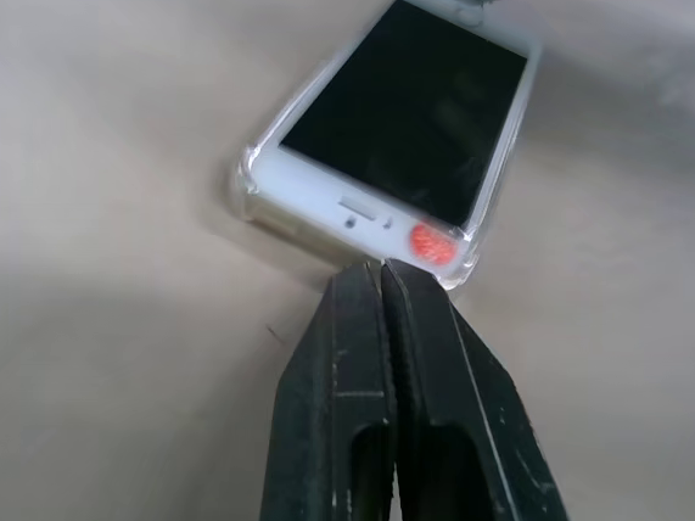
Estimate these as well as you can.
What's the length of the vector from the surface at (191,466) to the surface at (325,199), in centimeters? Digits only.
6.4
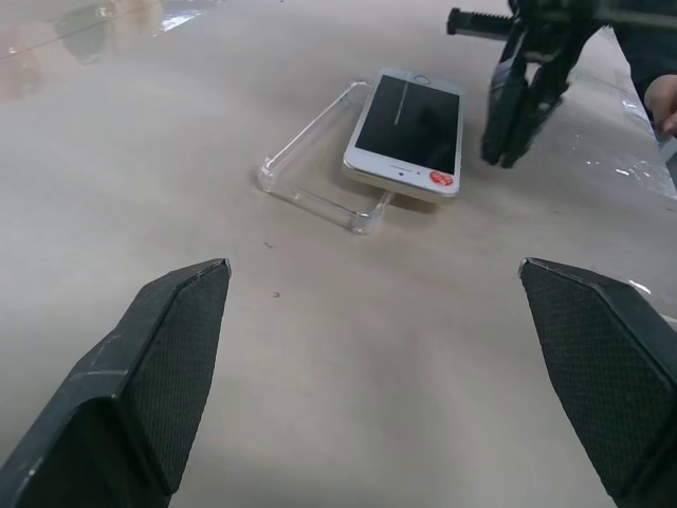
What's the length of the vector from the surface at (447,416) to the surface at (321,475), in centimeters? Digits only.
4.3
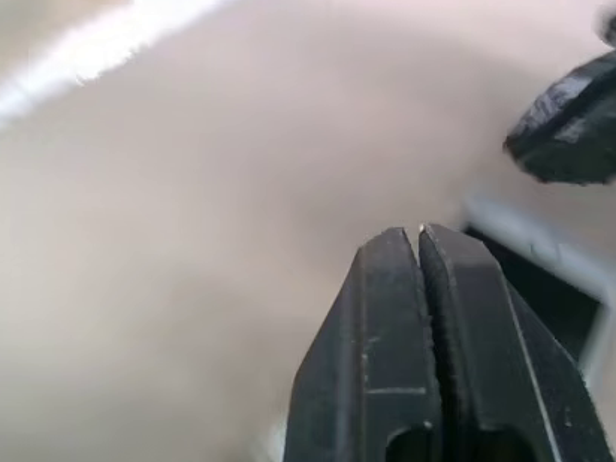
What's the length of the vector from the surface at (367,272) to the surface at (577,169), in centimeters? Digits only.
11.4
